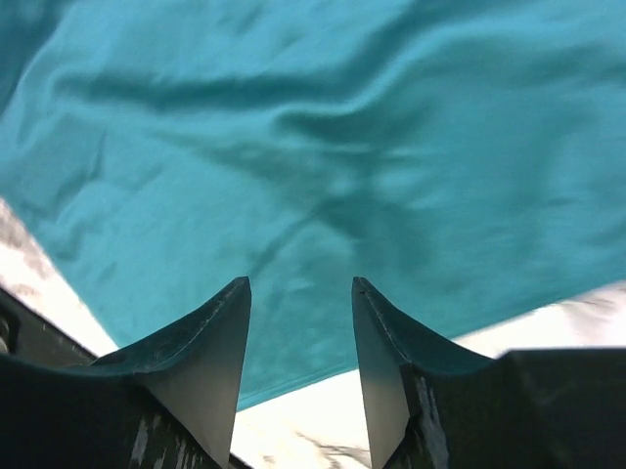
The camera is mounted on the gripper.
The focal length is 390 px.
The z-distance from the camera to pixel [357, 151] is eighteen centimetres.
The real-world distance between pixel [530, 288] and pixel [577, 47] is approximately ten centimetres.
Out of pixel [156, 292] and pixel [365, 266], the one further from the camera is pixel [156, 292].
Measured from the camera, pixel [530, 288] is eighteen centimetres away.
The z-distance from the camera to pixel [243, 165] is twenty centimetres.
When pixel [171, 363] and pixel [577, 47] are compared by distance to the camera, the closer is pixel [171, 363].
